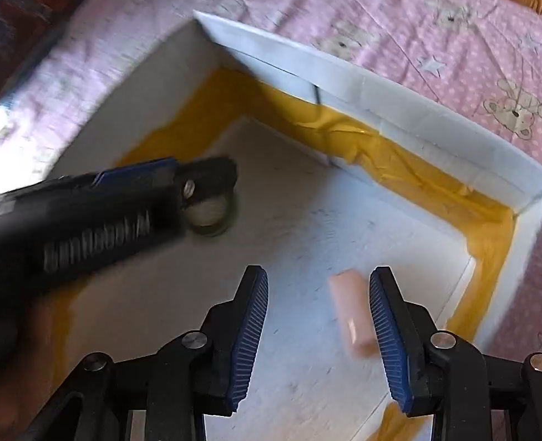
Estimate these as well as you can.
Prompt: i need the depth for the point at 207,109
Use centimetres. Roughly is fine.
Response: 24

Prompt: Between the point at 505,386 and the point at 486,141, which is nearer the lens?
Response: point at 505,386

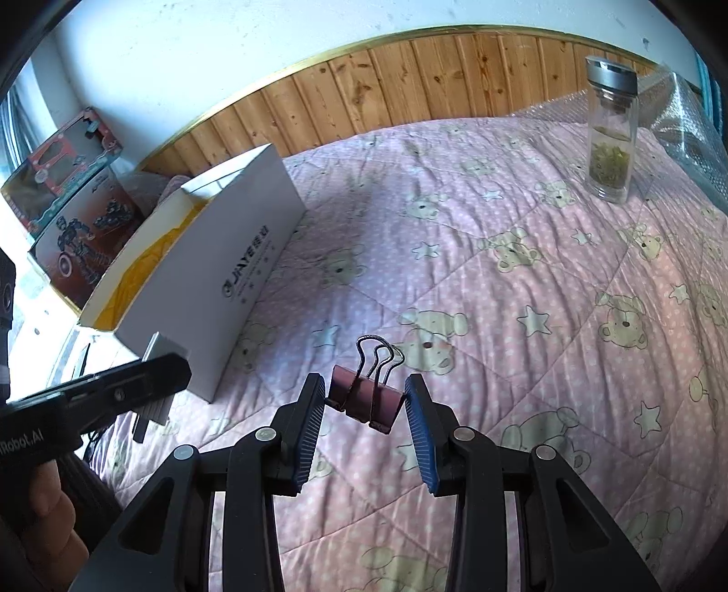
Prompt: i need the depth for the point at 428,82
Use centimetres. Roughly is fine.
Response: 44

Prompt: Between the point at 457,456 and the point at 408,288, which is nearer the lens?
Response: point at 457,456

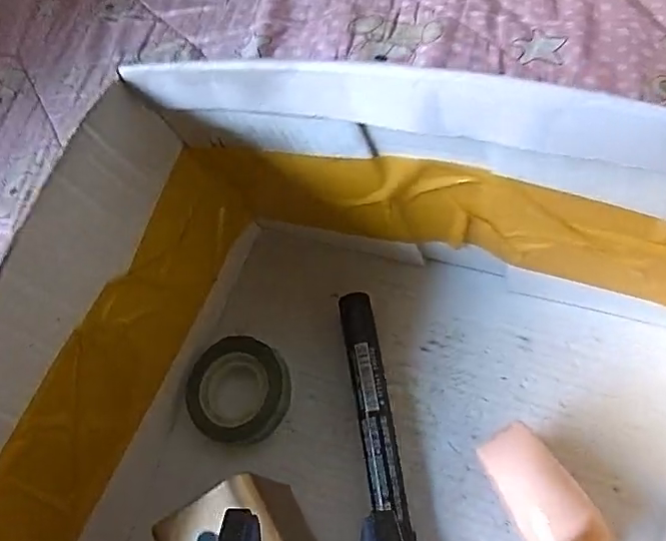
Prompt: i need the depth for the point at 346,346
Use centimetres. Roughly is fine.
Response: 26

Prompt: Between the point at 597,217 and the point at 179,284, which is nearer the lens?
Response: point at 597,217

